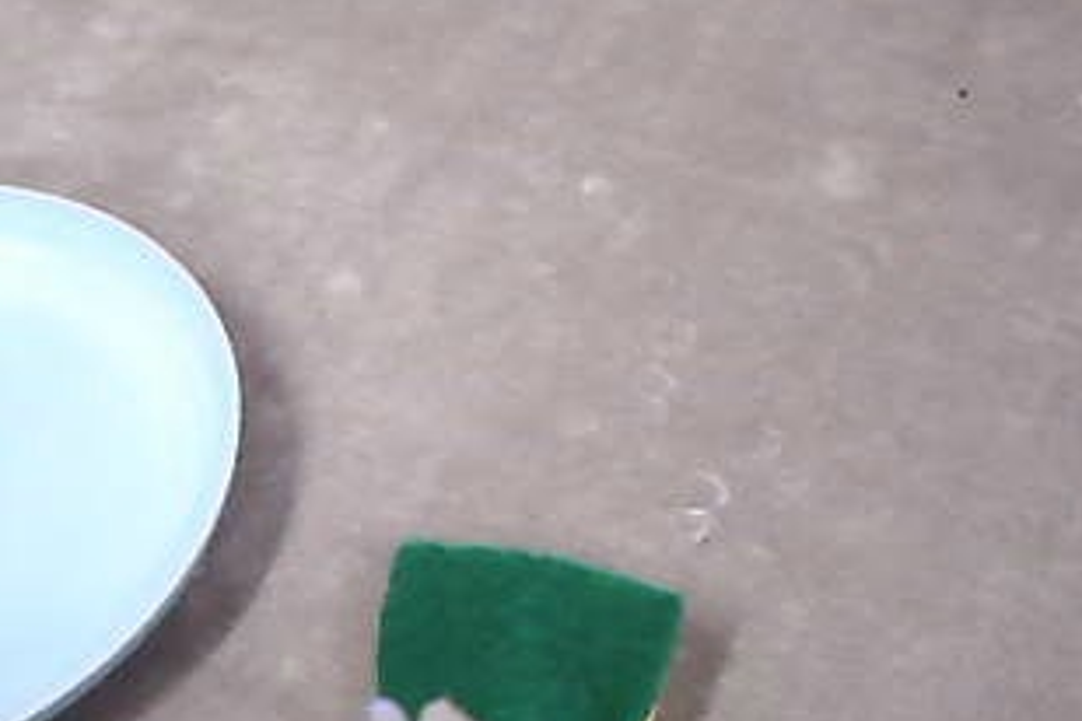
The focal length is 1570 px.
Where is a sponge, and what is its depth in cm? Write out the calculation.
Pixel: (555, 649)
Edges: (380, 631), (651, 715)
Size in pixels = sqrt((651 - 380)**2 + (715 - 631)**2) = 284 px
True size ~ 6.3 cm
Distance from the camera = focal length * true size / size in pixels = 1570 * 6.3 / 284 = 34.8 cm
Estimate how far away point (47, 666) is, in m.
0.38
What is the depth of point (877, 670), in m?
0.38
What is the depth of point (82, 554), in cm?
40.6
